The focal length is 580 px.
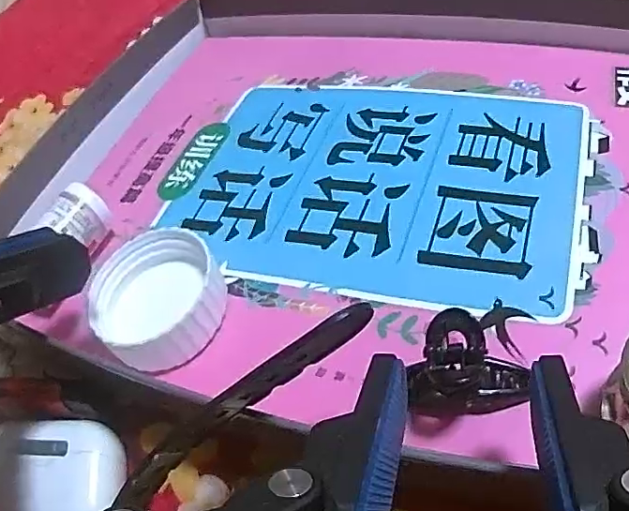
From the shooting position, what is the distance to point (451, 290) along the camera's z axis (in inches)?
7.15

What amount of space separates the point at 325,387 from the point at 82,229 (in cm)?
12.0

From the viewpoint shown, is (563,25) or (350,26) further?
(350,26)

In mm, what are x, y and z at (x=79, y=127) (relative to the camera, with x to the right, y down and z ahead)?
(-124, -62, 276)

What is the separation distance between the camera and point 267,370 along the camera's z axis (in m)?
0.125

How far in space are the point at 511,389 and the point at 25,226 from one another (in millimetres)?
222

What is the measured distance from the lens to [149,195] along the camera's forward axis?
0.832 feet

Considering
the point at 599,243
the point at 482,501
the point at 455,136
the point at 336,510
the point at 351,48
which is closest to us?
the point at 336,510

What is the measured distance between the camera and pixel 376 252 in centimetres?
19.9

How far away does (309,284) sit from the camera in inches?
7.79

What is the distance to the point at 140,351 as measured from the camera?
181mm

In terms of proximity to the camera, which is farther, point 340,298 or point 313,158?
point 313,158

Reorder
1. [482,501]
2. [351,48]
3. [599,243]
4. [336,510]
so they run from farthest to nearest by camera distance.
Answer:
[351,48] > [599,243] > [482,501] > [336,510]

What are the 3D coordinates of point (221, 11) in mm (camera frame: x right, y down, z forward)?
(-63, -144, 328)

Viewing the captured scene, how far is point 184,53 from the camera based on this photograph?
1.076ft

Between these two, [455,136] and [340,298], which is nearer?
[340,298]

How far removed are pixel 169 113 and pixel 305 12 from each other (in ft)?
0.307

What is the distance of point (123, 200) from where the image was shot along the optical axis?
25.6 cm

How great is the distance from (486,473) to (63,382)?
146 millimetres

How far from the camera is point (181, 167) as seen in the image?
0.261m

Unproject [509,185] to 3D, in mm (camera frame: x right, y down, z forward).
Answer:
(72, -26, 204)

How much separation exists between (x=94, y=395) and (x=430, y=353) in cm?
11.8

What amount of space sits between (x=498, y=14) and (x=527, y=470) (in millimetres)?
228
